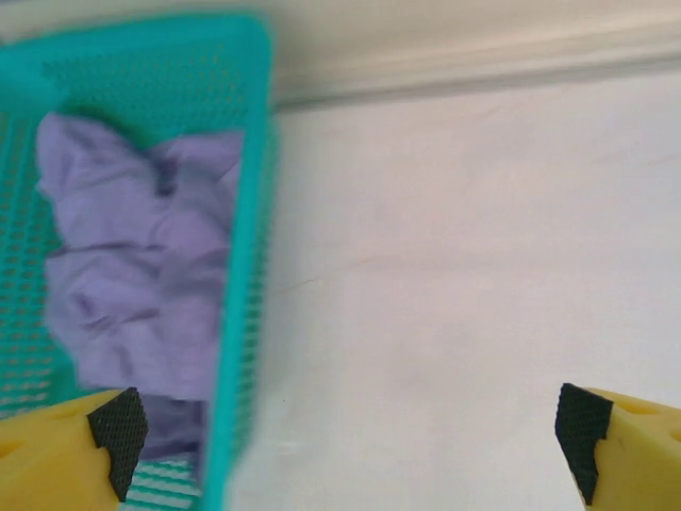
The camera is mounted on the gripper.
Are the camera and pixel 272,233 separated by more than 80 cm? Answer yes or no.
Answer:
No.
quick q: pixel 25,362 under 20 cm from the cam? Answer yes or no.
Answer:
No.
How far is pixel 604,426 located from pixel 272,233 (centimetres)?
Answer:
Approximately 30.5 cm.
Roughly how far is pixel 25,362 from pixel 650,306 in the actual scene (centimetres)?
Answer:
Approximately 48.7 cm.
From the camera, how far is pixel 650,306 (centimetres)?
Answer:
Approximately 27.9 cm.
